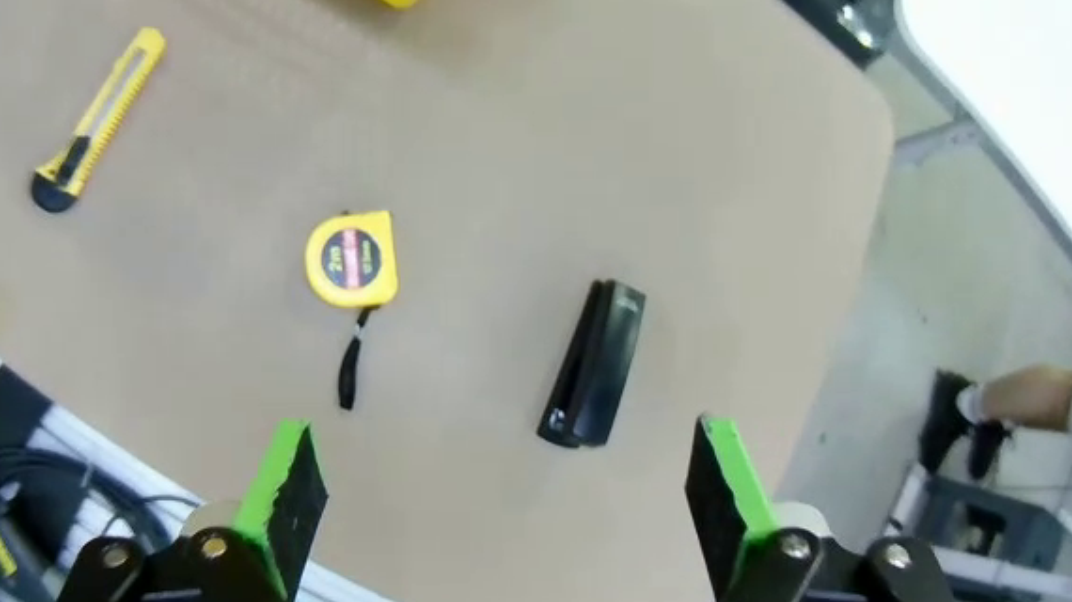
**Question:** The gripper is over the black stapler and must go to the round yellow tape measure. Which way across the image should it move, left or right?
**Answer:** left

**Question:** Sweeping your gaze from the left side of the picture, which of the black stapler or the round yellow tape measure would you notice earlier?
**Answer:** the round yellow tape measure

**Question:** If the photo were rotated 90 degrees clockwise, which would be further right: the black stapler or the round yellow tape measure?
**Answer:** the round yellow tape measure

